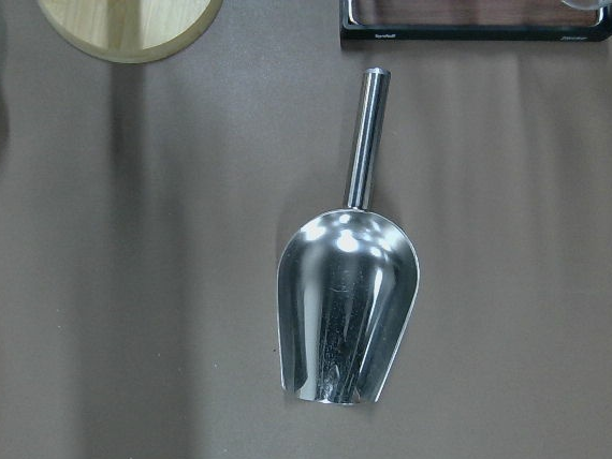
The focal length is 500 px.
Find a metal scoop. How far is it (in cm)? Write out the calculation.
Pixel: (348, 270)
Opposite edges: (293, 235), (406, 235)
Size in pixels = 406 - 293 = 113 px
True size ≈ 7.6 cm
Depth = focal length × true size / size in pixels = 500 × 7.6 / 113 = 33.6 cm
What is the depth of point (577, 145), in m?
0.386
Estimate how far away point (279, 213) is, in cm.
37.9
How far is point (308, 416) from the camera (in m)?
0.375
